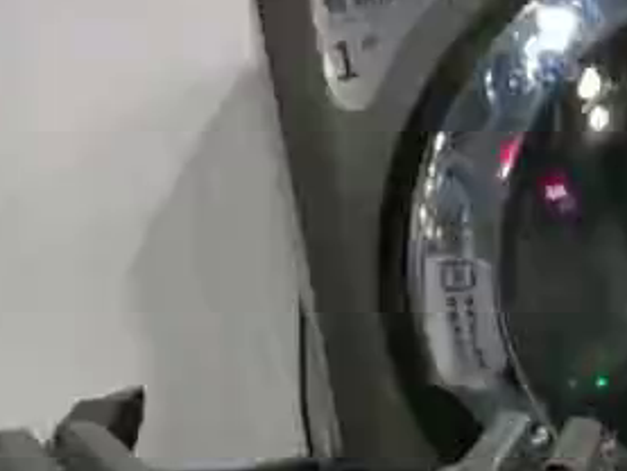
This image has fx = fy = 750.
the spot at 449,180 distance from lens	0.618 m
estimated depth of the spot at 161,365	1.406 m
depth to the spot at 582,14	0.630 m
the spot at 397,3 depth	0.634 m
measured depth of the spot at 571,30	0.628 m
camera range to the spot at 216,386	1.406 m
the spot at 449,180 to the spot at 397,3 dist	0.156 m
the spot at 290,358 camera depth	1.415 m
